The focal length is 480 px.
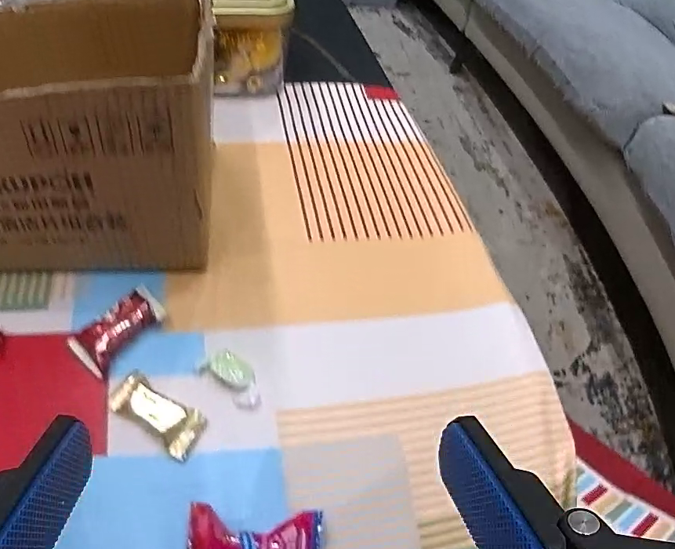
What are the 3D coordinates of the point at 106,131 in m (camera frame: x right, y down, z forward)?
(-0.115, -0.074, 0.217)

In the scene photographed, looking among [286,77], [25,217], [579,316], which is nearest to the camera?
[25,217]

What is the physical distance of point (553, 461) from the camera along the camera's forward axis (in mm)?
288

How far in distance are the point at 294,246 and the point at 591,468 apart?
29.5 cm

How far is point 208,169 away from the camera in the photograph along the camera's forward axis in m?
0.285

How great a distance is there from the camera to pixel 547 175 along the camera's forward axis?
1145 millimetres

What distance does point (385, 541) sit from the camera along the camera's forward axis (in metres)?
0.243

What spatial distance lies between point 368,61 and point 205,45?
0.359 metres

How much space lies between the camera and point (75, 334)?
0.891 feet

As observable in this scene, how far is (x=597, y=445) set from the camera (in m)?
0.345

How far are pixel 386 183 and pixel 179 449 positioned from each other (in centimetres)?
27.8

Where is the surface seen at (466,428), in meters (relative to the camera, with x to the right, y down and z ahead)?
(0.031, 0.036, 0.107)

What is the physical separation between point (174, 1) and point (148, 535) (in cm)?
34.9

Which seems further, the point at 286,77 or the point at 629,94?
the point at 629,94

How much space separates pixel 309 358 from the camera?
30.4 cm

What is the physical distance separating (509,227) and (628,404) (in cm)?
44.7

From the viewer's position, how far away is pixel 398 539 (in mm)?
245

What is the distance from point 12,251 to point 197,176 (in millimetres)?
149

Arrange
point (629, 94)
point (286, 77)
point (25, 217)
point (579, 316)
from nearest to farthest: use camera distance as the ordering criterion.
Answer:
point (25, 217) < point (286, 77) < point (629, 94) < point (579, 316)

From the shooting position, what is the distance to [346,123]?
46.1 cm

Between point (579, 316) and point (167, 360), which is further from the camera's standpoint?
point (579, 316)

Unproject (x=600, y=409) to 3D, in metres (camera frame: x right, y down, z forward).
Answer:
(0.496, 0.242, 0.776)
